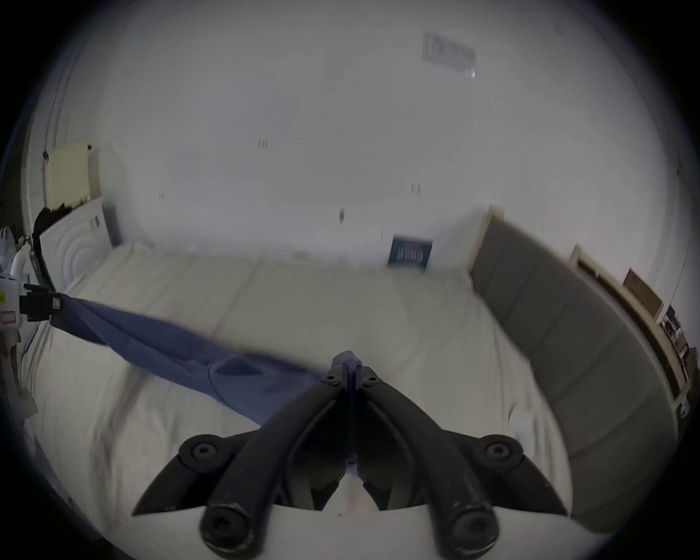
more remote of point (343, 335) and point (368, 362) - Point (343, 335).
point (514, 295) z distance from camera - 49.9 cm.
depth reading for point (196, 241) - 84.3 cm.
